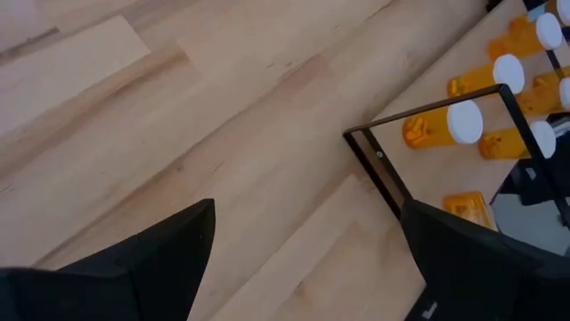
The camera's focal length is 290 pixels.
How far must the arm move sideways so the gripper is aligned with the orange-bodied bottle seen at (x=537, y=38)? 12.4 inches to the right
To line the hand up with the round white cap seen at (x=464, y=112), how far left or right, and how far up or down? 6.6 inches to the right and 0.2 inches up
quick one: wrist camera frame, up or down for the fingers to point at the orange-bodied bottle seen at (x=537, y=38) Up
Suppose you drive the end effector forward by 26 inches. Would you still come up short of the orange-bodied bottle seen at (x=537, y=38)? No
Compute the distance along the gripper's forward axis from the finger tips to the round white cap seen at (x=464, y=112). 7.5 inches
